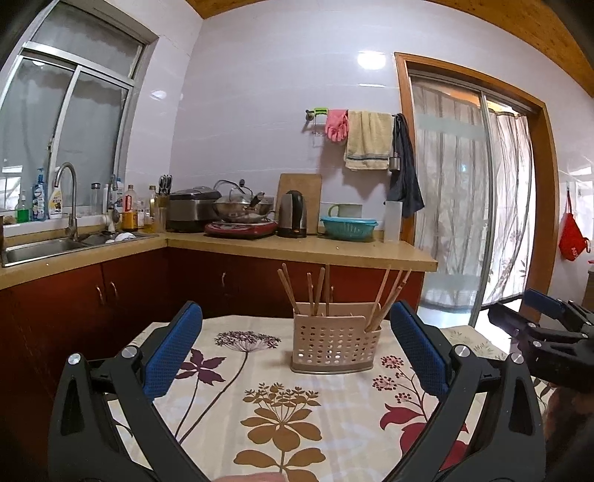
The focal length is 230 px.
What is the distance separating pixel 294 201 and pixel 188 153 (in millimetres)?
1012

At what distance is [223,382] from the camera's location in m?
0.371

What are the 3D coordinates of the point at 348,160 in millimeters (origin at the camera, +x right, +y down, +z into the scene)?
(284, -437, 1197)

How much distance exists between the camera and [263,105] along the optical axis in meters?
1.322

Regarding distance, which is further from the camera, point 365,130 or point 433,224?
point 433,224

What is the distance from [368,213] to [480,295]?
3.601ft

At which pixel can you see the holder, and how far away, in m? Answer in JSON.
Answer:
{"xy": [336, 343], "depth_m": 0.411}

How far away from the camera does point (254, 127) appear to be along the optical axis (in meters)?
1.354

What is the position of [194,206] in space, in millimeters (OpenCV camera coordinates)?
(-526, -169, 1090)

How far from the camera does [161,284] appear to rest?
35.30 inches

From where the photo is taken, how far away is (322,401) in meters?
0.338

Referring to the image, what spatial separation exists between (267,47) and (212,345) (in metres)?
1.865

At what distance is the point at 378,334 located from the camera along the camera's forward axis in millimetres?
418

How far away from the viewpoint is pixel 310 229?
127.0 centimetres

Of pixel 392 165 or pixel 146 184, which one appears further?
pixel 146 184

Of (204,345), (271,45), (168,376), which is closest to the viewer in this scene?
(168,376)

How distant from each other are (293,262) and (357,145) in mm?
773

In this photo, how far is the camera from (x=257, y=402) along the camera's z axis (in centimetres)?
32.9
